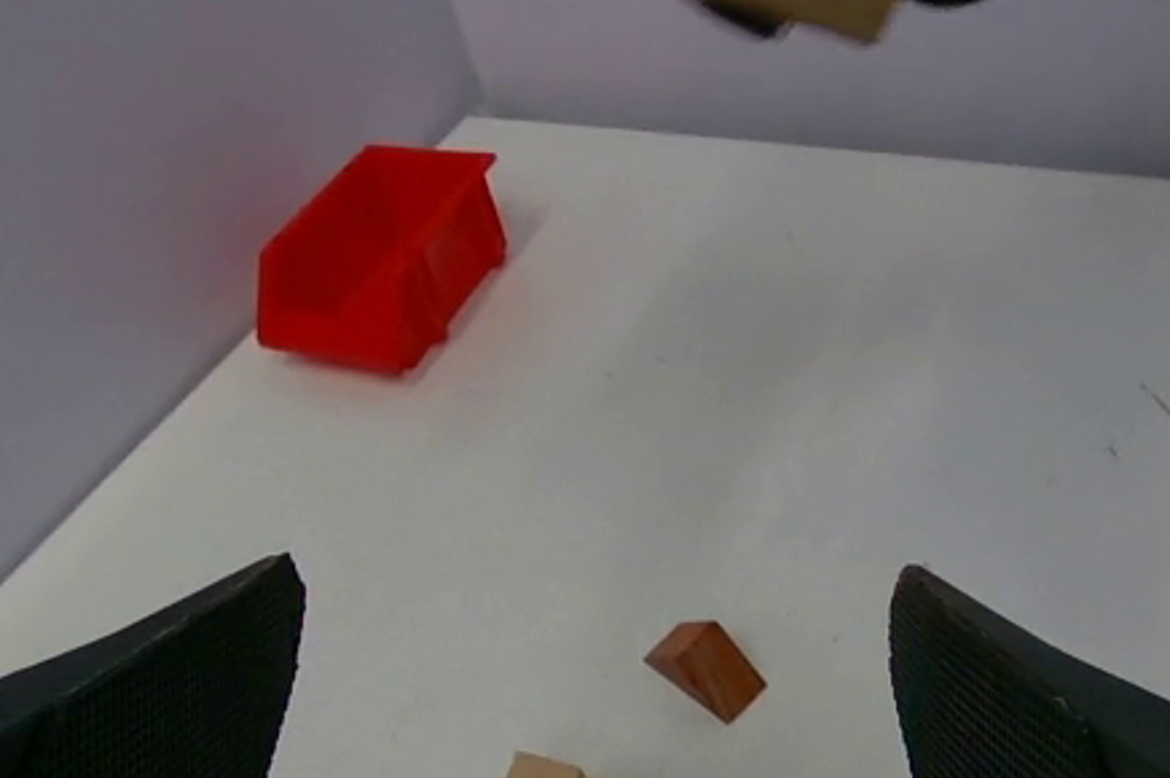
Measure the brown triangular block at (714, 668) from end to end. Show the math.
Physical size ≈ 5.3 cm
Edge pixels: (669, 633), (753, 699)
Size in the image = √((753 − 669)² + (699 − 633)²) = 107 px
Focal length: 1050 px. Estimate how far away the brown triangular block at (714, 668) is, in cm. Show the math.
Depth = focal length × physical size ÷ size in the image = 1050 × 5.3 ÷ 107 = 52.0 cm
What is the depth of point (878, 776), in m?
0.47
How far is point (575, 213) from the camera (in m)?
0.84
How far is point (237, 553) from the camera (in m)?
0.64
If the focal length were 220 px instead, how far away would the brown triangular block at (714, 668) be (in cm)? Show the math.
Depth = focal length × physical size ÷ size in the image = 220 × 5.3 ÷ 107 = 10.9 cm
